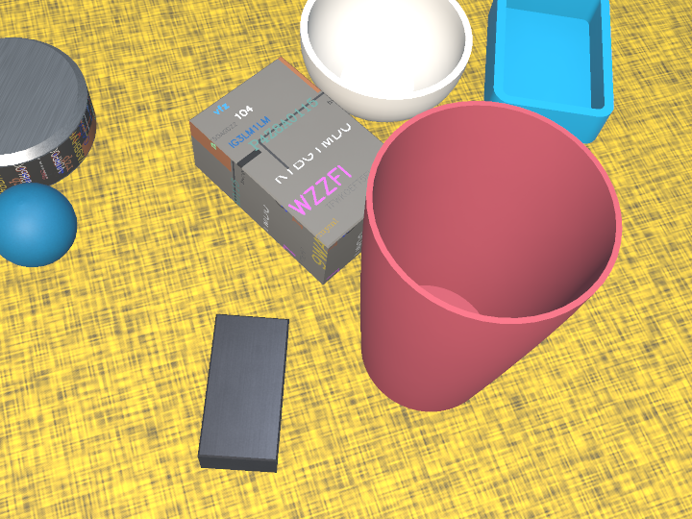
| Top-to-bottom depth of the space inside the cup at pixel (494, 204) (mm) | 135 |
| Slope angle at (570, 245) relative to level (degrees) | 86 |
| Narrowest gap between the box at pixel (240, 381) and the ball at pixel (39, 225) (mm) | 83 |
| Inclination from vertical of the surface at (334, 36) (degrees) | 36 |
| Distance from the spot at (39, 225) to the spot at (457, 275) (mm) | 206 |
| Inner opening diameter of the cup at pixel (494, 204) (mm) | 88 |
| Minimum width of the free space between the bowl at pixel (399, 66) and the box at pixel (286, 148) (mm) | 5 |
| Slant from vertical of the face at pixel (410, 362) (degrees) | 5 |
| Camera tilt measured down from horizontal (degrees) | 62 |
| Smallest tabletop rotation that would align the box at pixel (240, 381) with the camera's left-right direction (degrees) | 87 |
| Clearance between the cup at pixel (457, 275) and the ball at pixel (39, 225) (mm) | 148 |
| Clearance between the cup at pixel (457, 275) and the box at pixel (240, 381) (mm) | 34 |
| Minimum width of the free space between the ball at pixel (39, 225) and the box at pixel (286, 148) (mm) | 71 |
